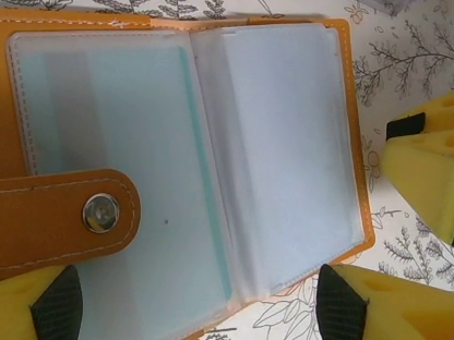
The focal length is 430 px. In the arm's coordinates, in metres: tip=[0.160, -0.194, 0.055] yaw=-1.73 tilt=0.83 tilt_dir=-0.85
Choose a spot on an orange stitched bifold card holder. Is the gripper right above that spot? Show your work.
Orange stitched bifold card holder: at (167, 174)
Going straight down, the gripper lands at: (130, 266)
Offset right in the image ≈ 0.011 m
Offset up in the image ≈ 0.026 m
Image right, in the arm's axes = (cos(yaw), sin(yaw)) = (cos(-1.73), sin(-1.73)) = (-0.159, -0.987)
Image up, in the arm's axes = (-sin(yaw), cos(yaw)) = (0.987, -0.159)
Move = offset right × image right + offset up × image up = 0.011 × (-0.159, -0.987) + 0.026 × (0.987, -0.159) = (0.024, -0.015) m
Goal = tip + move = (0.160, -0.194) + (0.024, -0.015) = (0.184, -0.209) m
Distance to move = √(0.024² + (-0.015)²) = 0.028 m
Lined up (within 0.02 m)? 0.028 ≥ 0.02, so no
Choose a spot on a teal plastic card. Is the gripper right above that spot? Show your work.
Teal plastic card: at (112, 131)
Going straight down, the gripper lands at: (130, 266)
Offset right in the image ≈ -0.007 m
Offset up in the image ≈ 0.038 m
Image right, in the arm's axes = (cos(yaw), sin(yaw)) = (cos(-1.73), sin(-1.73)) = (-0.159, -0.987)
Image up, in the arm's axes = (-sin(yaw), cos(yaw)) = (0.987, -0.159)
Move = offset right × image right + offset up × image up = -0.007 × (-0.159, -0.987) + 0.038 × (0.987, -0.159) = (0.039, 0.001) m
Goal = tip + move = (0.160, -0.194) + (0.039, 0.001) = (0.199, -0.193) m
Distance to move = √(0.039² + 0.001²) = 0.039 m
Lined up (within 0.02 m)? 0.039 ≥ 0.02, so no
